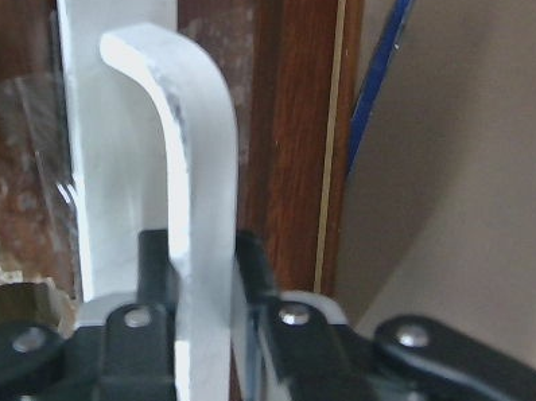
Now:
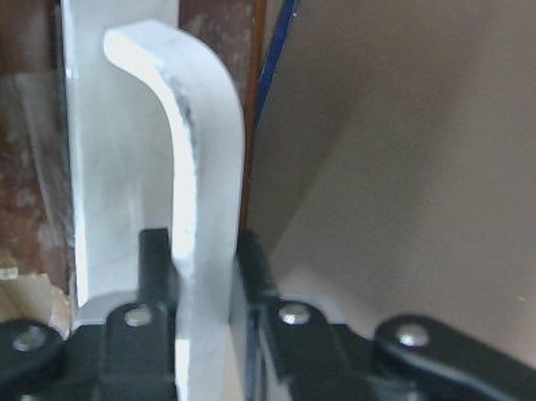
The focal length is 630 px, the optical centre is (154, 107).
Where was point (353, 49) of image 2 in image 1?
[472, 86]
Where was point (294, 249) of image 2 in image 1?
[393, 308]
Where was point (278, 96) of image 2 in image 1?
[375, 137]
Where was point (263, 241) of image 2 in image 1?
[354, 296]
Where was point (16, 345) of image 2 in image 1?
on the gripper
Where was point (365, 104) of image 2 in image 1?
[488, 150]
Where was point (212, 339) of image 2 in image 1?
moved
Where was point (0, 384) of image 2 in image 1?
on the gripper
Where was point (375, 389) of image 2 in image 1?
on the gripper
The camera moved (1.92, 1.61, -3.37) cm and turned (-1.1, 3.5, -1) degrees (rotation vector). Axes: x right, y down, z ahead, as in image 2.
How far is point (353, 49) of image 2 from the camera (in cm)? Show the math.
Match in image 1: (472, 86)
Lens distortion: small
With the camera's turn undone = (472, 86) rotated by (1.1, -3.5, 1) degrees = (426, 80)
Shift in x = 426 − 353 = 73 px
Pixels from centre = 426 − 154 = 272 px
Depth = (focal length × move right − pixels from centre × move ahead) / shift = (630 × 1.92 − 272 × (-3.37)) / 73 = (1209.6 − (-916.64)) / 73 = 2126.24 / 73 = 29.1 cm
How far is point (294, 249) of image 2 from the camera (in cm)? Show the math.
Match in image 1: (393, 308)
Lens distortion: small
With the camera's turn undone = (393, 308) rotated by (1.1, -3.5, 1) degrees = (345, 294)
Shift in x = 345 − 294 = 51 px
Pixels from centre = 345 − 154 = 191 px
Depth = (focal length × move right − pixels from centre × move ahead) / shift = (630 × 1.92 − 191 × (-3.37)) / 51 = (1209.6 − (-643.67)) / 51 = 1853.27 / 51 = 36.3 cm
